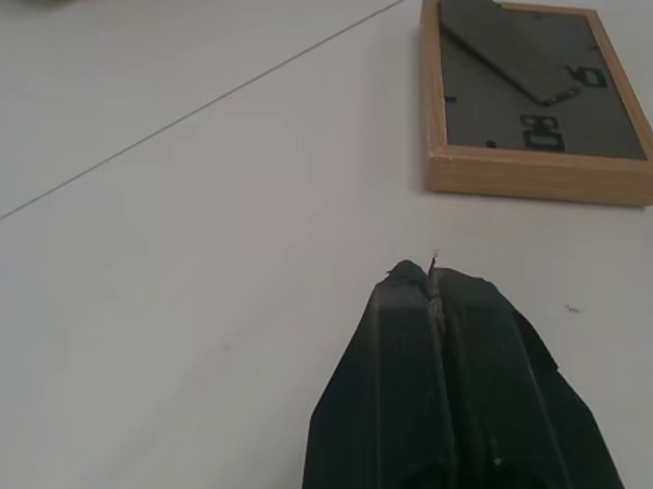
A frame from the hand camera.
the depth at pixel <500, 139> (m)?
Roughly 0.278 m
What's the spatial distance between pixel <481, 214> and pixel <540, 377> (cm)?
Roughly 21.4 cm
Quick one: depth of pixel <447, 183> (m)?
Roughly 0.279 m
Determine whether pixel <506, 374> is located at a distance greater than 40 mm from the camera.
Yes
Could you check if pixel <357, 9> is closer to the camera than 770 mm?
Yes
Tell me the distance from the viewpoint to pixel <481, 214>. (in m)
Roughly 0.273 m
